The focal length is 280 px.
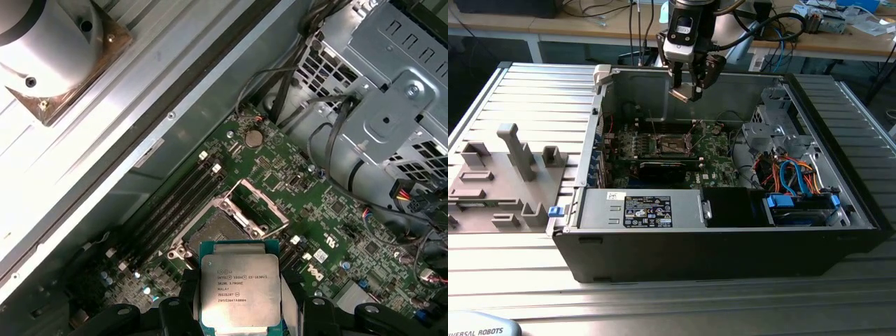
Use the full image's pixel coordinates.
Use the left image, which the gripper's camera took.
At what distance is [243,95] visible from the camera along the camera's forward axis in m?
0.312

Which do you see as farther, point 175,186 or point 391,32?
point 175,186

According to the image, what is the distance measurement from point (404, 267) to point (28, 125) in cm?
48.4

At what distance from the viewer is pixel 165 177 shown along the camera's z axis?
31.4cm

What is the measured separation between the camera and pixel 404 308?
0.992 feet

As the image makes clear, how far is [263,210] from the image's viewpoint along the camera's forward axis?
0.316 metres

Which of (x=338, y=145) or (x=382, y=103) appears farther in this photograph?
(x=338, y=145)

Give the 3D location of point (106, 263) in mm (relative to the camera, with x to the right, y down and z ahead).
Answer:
(-135, 105, 315)

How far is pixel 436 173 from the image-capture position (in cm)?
27.4

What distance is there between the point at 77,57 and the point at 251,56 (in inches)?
8.45

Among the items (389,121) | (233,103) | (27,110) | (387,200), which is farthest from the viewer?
(27,110)

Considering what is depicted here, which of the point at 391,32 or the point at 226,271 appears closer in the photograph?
the point at 226,271

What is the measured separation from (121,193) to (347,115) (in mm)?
216

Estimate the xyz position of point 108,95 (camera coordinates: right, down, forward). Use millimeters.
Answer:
(-146, -97, 350)

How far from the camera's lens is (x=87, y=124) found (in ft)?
1.142

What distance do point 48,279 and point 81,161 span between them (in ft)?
0.482

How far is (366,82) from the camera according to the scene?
0.247 m

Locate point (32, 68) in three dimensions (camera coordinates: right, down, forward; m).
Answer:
(-0.209, -0.113, 0.300)

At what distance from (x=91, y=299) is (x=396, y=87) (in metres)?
0.380

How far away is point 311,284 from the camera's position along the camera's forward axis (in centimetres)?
30.8

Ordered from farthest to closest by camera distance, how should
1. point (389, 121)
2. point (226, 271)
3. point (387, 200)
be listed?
point (387, 200) > point (389, 121) > point (226, 271)

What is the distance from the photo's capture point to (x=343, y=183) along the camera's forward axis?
0.324m

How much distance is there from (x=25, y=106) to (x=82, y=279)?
0.742 ft
